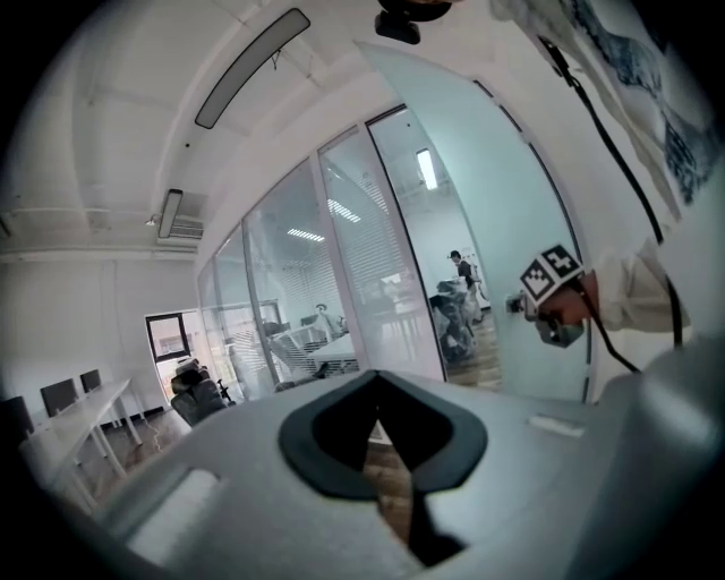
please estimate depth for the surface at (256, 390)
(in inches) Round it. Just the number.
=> 66
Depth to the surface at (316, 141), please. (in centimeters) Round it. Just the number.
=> 102
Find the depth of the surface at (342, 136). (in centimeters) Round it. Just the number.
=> 94
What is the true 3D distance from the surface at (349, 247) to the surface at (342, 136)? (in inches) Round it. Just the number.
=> 32
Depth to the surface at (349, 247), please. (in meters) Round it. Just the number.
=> 0.98
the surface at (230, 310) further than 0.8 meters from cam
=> yep
